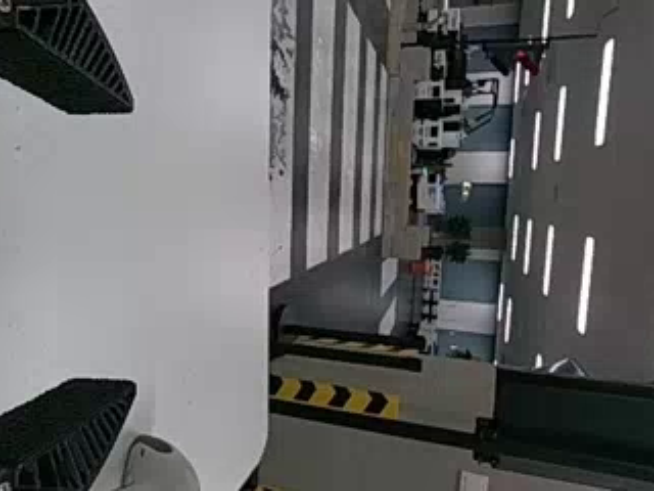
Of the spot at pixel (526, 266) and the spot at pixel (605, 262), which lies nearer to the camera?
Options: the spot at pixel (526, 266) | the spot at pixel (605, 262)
the spot at pixel (605, 262)

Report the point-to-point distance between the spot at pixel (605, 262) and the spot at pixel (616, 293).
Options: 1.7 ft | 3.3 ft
1.7 ft

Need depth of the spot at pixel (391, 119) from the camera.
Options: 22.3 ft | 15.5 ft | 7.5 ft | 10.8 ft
22.3 ft

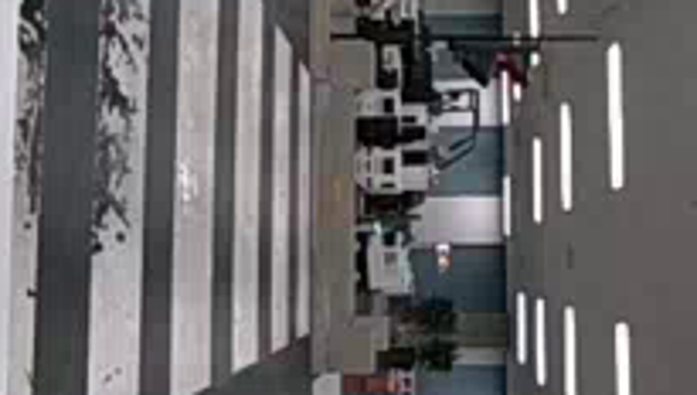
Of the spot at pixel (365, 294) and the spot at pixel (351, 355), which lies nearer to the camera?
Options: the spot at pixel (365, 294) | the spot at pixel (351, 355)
the spot at pixel (351, 355)

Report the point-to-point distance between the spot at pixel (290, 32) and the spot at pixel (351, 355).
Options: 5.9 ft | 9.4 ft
9.4 ft

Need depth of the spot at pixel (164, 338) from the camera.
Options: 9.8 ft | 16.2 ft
9.8 ft

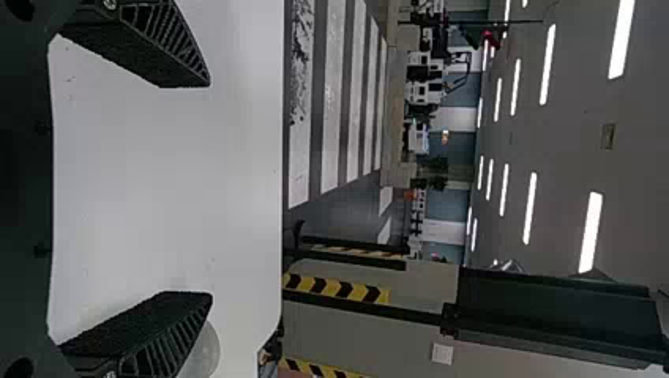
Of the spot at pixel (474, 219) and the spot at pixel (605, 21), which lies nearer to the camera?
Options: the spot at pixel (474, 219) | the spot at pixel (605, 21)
the spot at pixel (605, 21)

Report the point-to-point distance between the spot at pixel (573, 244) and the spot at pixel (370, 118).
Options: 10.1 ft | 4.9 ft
10.1 ft

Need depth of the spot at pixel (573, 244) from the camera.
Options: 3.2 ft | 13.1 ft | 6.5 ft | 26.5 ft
13.1 ft

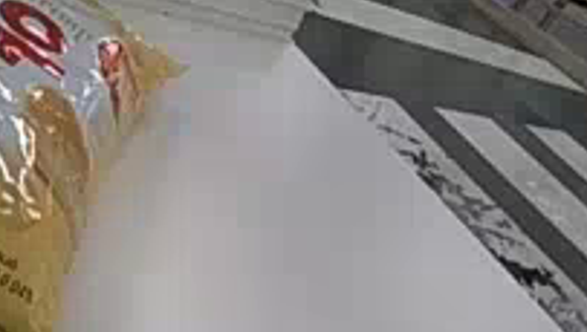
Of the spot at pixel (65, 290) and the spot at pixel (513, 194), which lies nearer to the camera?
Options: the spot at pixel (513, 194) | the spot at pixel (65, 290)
the spot at pixel (65, 290)

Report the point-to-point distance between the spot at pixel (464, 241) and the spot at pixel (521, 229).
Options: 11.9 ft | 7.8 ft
7.8 ft

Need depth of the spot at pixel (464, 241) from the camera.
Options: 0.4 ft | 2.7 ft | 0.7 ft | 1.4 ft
1.4 ft

